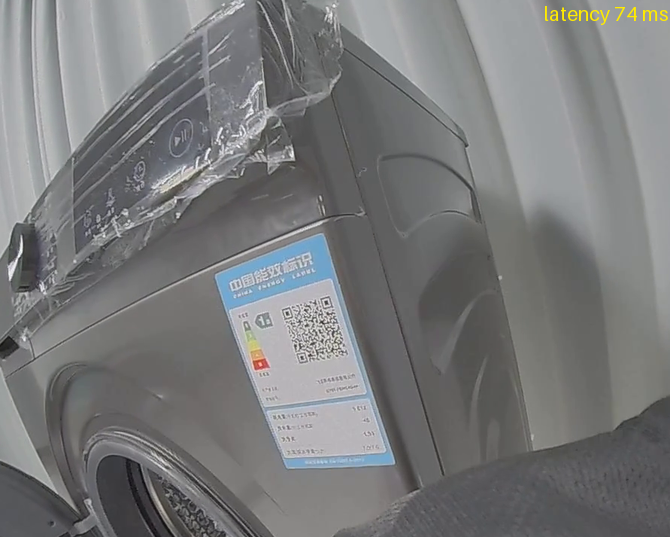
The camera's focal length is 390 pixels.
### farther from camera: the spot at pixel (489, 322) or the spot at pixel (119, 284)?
The spot at pixel (489, 322).

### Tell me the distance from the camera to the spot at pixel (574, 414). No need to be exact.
Roughly 61 centimetres.

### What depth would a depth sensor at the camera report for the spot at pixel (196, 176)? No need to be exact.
Roughly 18 centimetres.

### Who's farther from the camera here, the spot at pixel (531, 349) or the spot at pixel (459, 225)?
The spot at pixel (531, 349).

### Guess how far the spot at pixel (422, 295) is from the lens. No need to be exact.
Roughly 22 centimetres.

